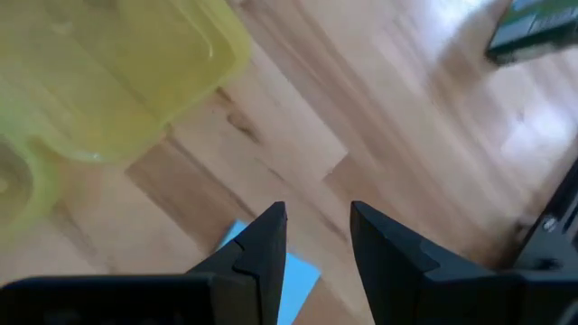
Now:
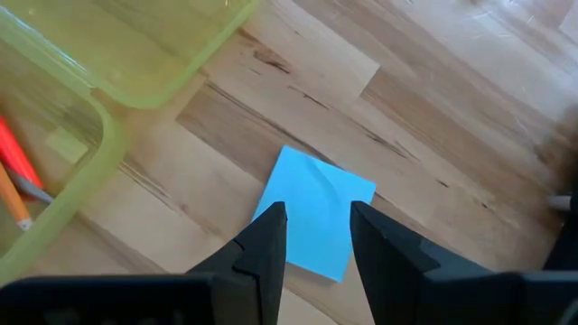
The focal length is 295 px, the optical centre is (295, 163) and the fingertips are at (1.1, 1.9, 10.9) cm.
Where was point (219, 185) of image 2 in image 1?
[159, 246]
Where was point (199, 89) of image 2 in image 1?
[158, 143]
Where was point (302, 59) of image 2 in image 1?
[275, 131]
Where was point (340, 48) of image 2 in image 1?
[315, 128]
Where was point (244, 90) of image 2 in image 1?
[208, 153]
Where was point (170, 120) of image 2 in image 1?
[119, 173]
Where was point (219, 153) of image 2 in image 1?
[164, 213]
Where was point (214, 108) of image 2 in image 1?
[170, 165]
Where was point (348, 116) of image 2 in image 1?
[308, 199]
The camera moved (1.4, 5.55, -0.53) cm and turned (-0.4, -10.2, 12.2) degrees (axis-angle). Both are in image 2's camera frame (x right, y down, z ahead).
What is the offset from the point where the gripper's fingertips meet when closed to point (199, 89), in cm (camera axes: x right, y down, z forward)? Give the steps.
Same point in image 1: (158, 143)
Lens distortion: small
Without the rotation = (158, 143) rotated by (0.4, 10.2, -12.2) degrees = (216, 164)
Shift in y = 164 - 89 = 75 px
Pixels from centre = 164 - 163 = 1 px
Depth = (focal length · move down - pixels from centre · move ahead) / shift = (295 · 5.55 - 1 · (-0.53)) / 75 = (1637.25 - (-0.53)) / 75 = 1637.78 / 75 = 21.8 cm
Right of the camera = (x - centre x) · depth / focal length = (199 - 295) · 21.8 / 295 = -7.1 cm
Down from the camera = (y - centre y) · depth / focal length = (89 - 163) · 21.8 / 295 = -5.5 cm
From the fingertips = (right, down, depth) - fingertips = (-7.1, -5.5, 21.8) - (1.1, 1.9, 10.9) = (-8.2, -7.4, 10.9) cm
Between the fingers? no
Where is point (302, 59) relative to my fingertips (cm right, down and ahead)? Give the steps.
Same point in image 1: (275, 131)
Lens distortion: small
Without the rotation = (275, 131) rotated by (0.4, 10.2, -12.2) degrees = (321, 128)
Shift in y = 128 - 59 = 69 px
Pixels from centre = 128 - 163 = -35 px
Depth = (focal length · move down - pixels from centre · move ahead) / shift = (295 · 5.55 - (-35) · (-0.53)) / 69 = (1637.25 - 18.55) / 69 = 1618.7 / 69 = 23.5 cm
Right of the camera = (x - centre x) · depth / focal length = (302 - 295) · 23.5 / 295 = 0.6 cm
Down from the camera = (y - centre y) · depth / focal length = (59 - 163) · 23.5 / 295 = -8.3 cm
From the fingertips = (right, down, depth) - fingertips = (0.6, -8.3, 23.5) - (1.1, 1.9, 10.9) = (-0.5, -10.2, 12.6) cm
Between the fingers? no
